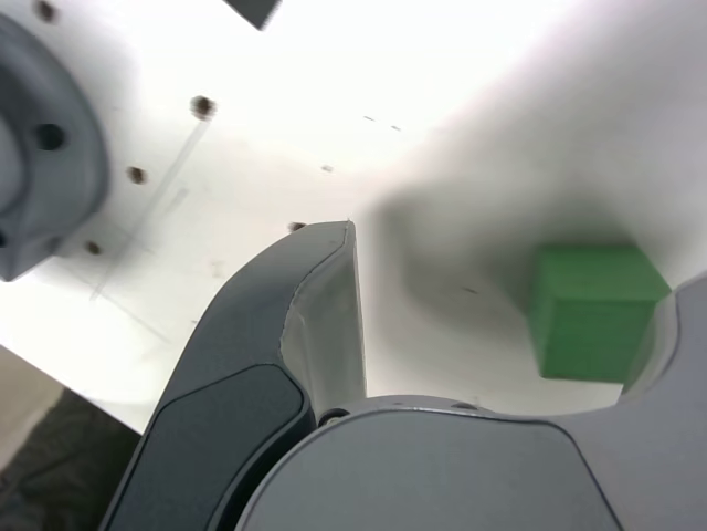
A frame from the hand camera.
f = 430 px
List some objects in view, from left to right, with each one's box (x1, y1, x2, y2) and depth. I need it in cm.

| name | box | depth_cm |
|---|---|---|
| gray round metal base | [0, 15, 108, 280] | 18.8 |
| green cube | [529, 246, 671, 383] | 15.2 |

